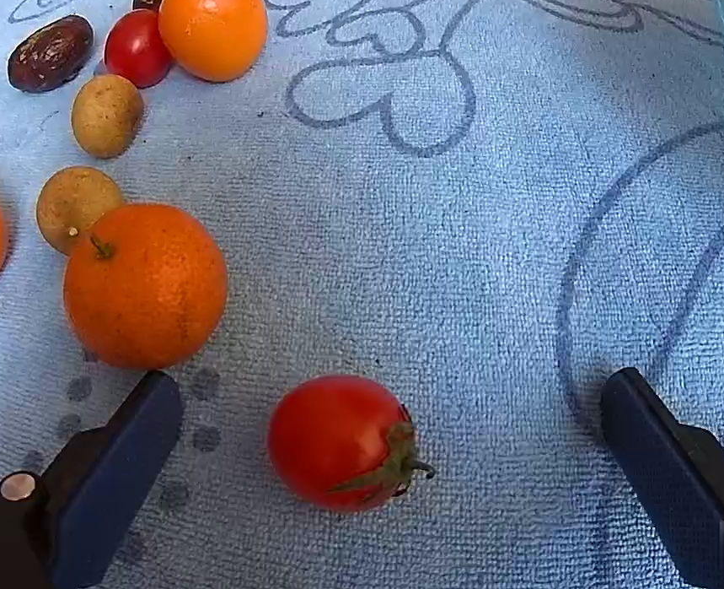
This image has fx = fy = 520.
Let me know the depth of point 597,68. 6.0 inches
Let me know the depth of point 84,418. 4.4 inches
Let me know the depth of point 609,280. 4.6 inches
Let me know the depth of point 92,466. 2.9 inches
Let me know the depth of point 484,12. 6.8 inches
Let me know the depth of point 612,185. 5.1 inches
